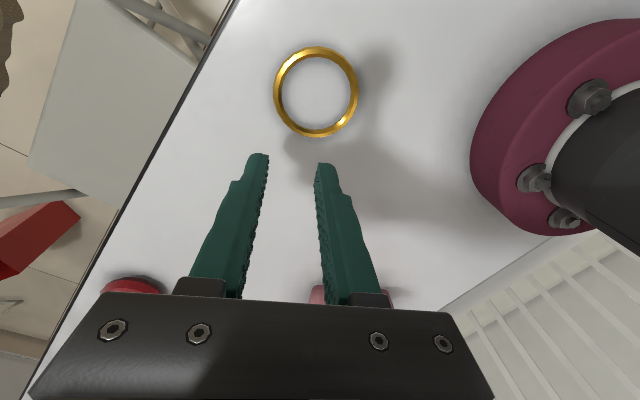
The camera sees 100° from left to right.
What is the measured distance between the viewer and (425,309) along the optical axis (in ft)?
1.230

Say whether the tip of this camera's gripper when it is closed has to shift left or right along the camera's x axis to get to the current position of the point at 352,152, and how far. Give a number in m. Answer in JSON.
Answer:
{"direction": "right", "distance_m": 0.046}

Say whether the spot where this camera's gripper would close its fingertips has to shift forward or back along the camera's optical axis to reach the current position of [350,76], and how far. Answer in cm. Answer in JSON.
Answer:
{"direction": "forward", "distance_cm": 3.2}

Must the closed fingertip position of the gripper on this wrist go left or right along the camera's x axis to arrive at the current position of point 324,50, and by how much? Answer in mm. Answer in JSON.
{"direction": "right", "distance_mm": 20}

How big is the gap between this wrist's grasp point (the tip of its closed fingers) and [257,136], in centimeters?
7.6

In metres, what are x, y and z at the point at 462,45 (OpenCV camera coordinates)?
(0.105, -0.114, 0.199)

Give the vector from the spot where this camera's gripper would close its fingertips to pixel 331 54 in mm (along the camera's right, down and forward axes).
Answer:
(25, -84, 23)

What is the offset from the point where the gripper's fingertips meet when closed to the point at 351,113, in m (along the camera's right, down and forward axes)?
(0.042, -0.050, 0.047)

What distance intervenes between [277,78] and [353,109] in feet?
0.203

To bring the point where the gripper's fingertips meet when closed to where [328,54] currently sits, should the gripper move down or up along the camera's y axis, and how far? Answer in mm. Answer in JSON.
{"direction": "up", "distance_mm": 84}

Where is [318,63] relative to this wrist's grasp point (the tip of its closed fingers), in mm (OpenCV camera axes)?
(16, -82, 32)

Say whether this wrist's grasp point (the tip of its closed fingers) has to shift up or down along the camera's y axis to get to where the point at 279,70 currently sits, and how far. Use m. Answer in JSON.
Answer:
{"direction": "up", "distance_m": 0.075}

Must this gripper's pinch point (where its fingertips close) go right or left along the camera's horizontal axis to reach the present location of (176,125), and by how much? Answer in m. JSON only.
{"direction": "left", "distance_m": 0.097}

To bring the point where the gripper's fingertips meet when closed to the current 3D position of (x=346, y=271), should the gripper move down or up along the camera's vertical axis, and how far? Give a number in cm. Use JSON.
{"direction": "down", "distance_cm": 4.2}

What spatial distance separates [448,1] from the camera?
18.4cm

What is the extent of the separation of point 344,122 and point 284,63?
0.204 feet

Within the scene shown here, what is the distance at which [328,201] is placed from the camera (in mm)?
126

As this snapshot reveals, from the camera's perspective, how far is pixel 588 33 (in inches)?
7.26

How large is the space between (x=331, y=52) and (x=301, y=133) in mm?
62

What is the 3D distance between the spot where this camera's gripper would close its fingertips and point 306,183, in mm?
86
